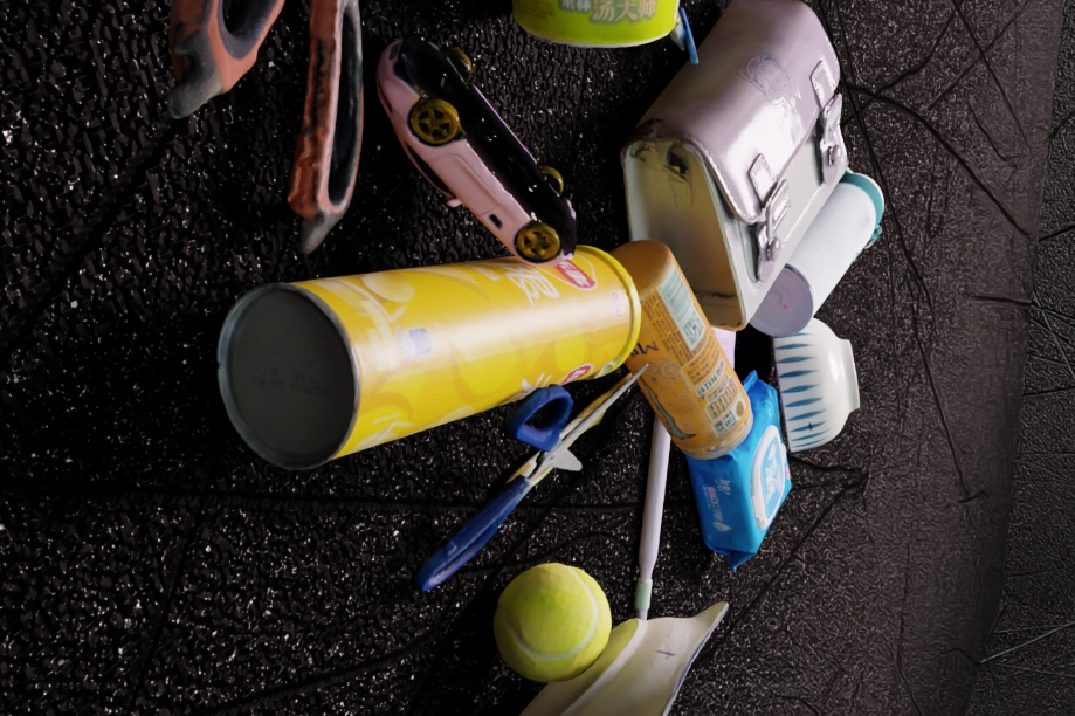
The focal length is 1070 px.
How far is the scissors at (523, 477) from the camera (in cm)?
55.0
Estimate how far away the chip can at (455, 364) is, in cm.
47.9
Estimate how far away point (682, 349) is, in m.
0.639
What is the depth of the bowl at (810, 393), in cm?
91.2
